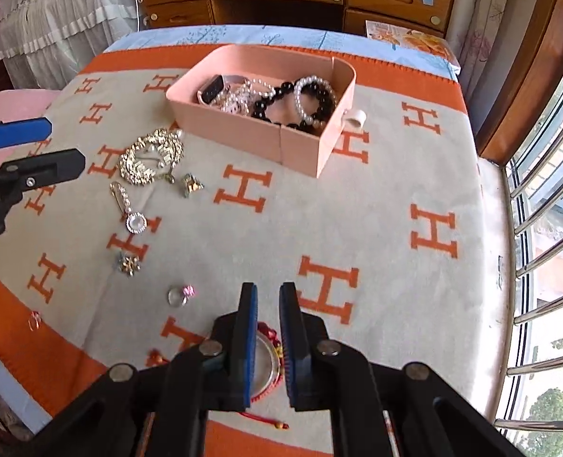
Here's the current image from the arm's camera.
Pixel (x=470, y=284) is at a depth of 204 mm.
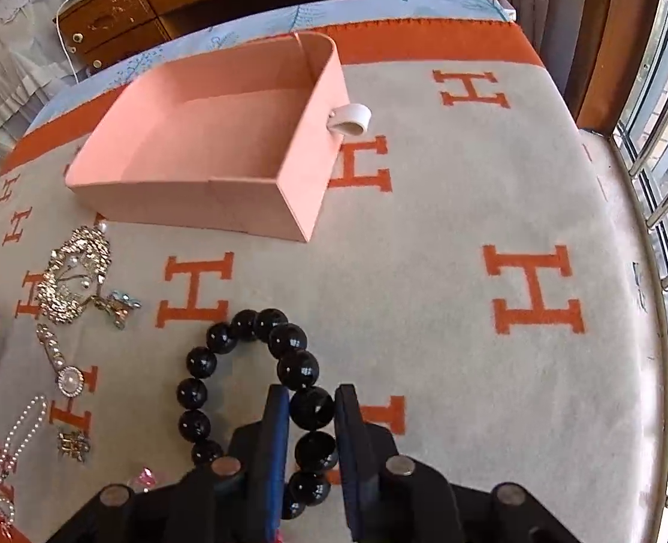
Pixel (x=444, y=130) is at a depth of 204 mm.
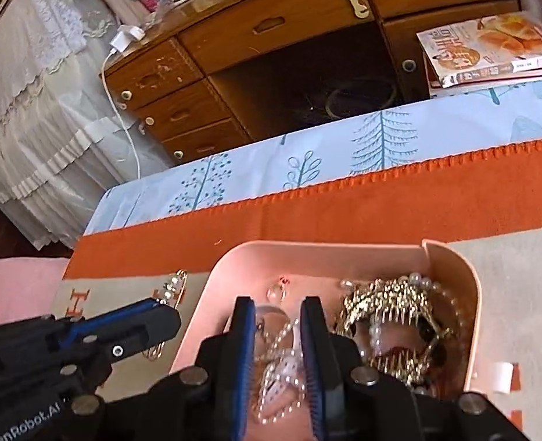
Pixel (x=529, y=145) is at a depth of 218 mm.
